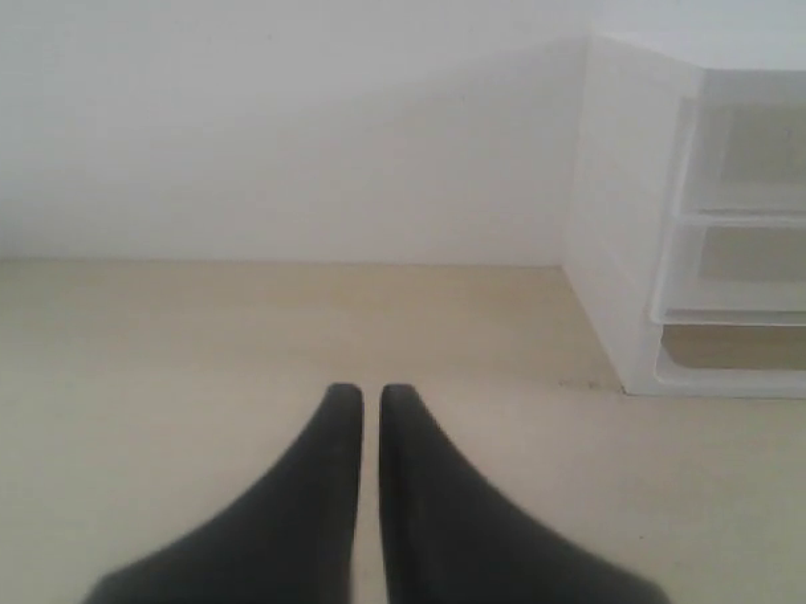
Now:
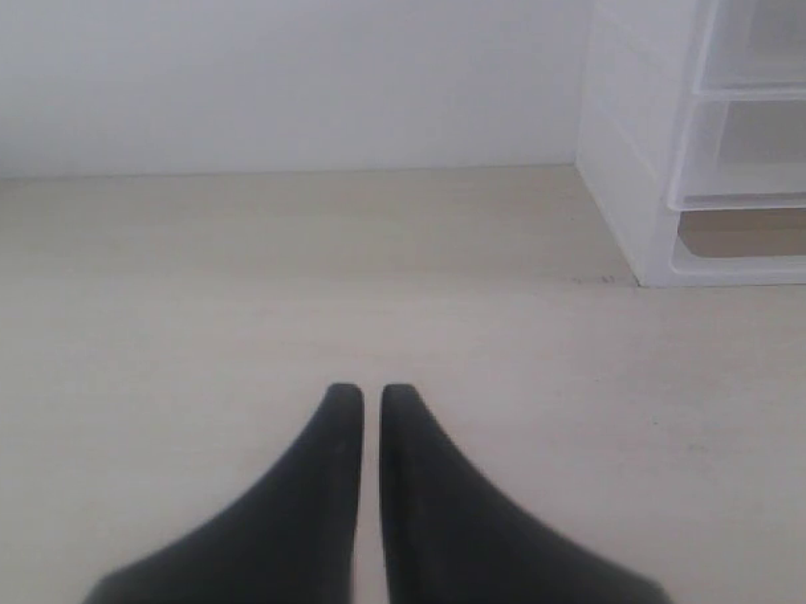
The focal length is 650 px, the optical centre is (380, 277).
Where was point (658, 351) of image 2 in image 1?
[643, 461]
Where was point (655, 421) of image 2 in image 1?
[641, 535]
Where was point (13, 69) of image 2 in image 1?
[29, 155]
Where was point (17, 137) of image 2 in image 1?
[25, 217]
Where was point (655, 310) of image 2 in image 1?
[640, 419]
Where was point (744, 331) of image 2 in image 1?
[726, 445]
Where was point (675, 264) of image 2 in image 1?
[659, 373]
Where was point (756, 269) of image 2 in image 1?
[736, 382]
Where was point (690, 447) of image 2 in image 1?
[675, 563]
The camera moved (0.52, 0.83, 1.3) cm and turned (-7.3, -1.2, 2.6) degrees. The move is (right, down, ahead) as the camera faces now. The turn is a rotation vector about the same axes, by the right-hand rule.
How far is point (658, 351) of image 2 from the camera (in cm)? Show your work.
In image 1: (643, 461)
Lens distortion: small
Corrected for the turn = (643, 461) rotated by (7.3, 1.2, -2.6) degrees = (658, 363)
Shift in y = 363 - 351 = 12 px
Pixels from centre = 363 - 277 = 86 px
Depth = (focal length · move down - pixels from centre · move ahead) / shift = (650 · 0.83 - 86 · 1.3) / 12 = (539.5 - 111.8) / 12 = 427.7 / 12 = 35.6 cm
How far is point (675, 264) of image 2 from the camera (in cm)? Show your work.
In image 1: (659, 373)
Lens distortion: small
Corrected for the turn = (659, 373) rotated by (7.3, 1.2, -2.6) degrees = (675, 277)
Shift in y = 277 - 264 = 13 px
Pixels from centre = 277 - 277 = 0 px
Depth = (focal length · move down - pixels from centre · move ahead) / shift = (650 · 0.83 - 0 · 1.3) / 13 = (539.5 - 0) / 13 = 539.5 / 13 = 41.5 cm
